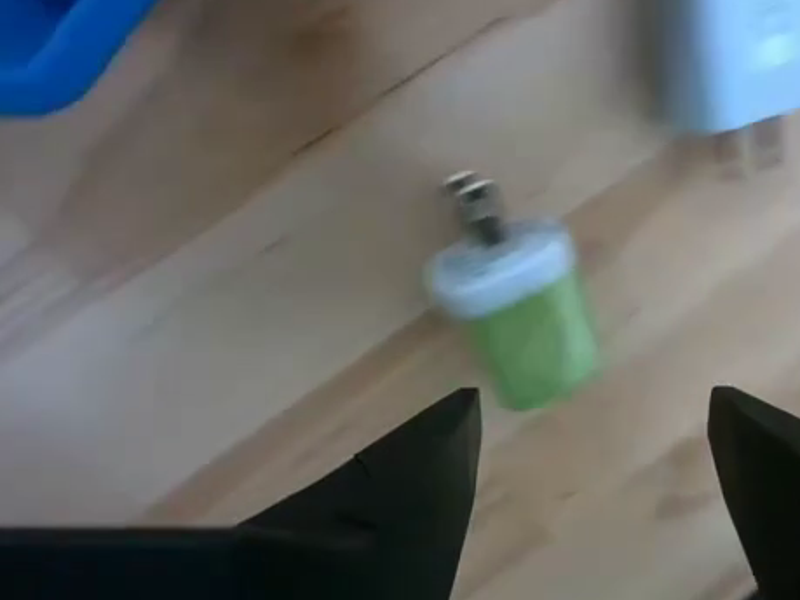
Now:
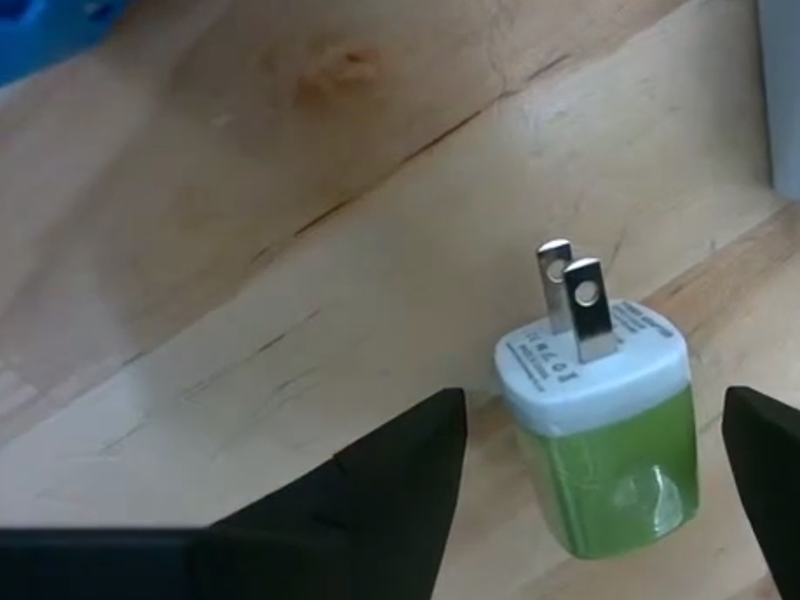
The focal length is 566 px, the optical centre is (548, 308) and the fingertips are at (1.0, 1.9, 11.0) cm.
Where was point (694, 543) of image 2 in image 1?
[604, 403]
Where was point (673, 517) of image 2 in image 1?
[574, 372]
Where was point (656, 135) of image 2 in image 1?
[572, 80]
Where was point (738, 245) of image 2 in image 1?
[639, 171]
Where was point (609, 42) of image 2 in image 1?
[535, 8]
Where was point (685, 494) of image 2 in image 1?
[580, 354]
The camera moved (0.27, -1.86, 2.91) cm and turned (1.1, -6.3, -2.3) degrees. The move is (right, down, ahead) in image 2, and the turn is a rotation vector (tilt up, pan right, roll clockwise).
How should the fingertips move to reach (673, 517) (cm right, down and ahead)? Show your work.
In image 1: (574, 372)
Lens distortion: small
Without the rotation = (574, 372) rotated by (-1.1, 6.3, 2.3) degrees = (634, 386)
Parallax in y = 386 − 517 = -131 px
Pixels from centre = 386 − 308 = 78 px
Depth = (focal length × move down − pixels from centre × move ahead) / parallax = (566 × (-1.86) − 78 × 2.91) / (-131) = (-1052.76 − 226.98) / (-131) = -1279.74 / (-131) = 9.8 cm
Right of the camera = (x − centre x) × depth / focal length = (673 − 548) × 9.8 / 566 = 2.2 cm
Down from the camera = (y − centre y) × depth / focal length = (517 − 308) × 9.8 / 566 = 3.6 cm
From the fingertips = (right, down, depth) − fingertips = (2.2, 3.6, 9.8) − (1.0, 1.9, 11.0) = (1.2, 1.7, -1.2) cm
Between the fingers? maybe
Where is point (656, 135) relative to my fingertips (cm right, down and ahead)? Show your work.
In image 1: (572, 80)
Lens distortion: small
Without the rotation = (572, 80) rotated by (-1.1, 6.3, 2.3) degrees = (643, 92)
Parallax in y = 92 − 135 = -43 px
Pixels from centre = 92 − 308 = -216 px
Depth = (focal length × move down − pixels from centre × move ahead) / parallax = (566 × (-1.86) − (-216) × 2.91) / (-43) = (-1052.76 − (-628.56)) / (-43) = -424.2 / (-43) = 9.9 cm
Right of the camera = (x − centre x) × depth / focal length = (656 − 548) × 9.9 / 566 = 1.9 cm
Down from the camera = (y − centre y) × depth / focal length = (135 − 308) × 9.9 / 566 = -3.0 cm
From the fingertips = (right, down, depth) − fingertips = (1.9, -3.0, 9.9) − (1.0, 1.9, 11.0) = (0.9, -4.9, -1.1) cm
Between the fingers? no
